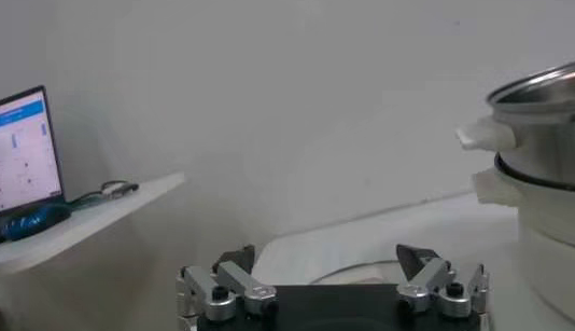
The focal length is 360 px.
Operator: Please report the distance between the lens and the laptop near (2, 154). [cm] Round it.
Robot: about 78 cm
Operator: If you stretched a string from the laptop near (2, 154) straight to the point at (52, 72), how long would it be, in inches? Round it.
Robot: about 8 in
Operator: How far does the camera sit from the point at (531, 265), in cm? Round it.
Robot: about 36 cm
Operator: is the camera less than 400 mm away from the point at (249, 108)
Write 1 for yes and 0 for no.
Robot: 0
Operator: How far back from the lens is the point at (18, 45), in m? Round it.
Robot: about 0.85 m
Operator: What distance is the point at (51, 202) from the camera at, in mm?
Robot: about 738 mm
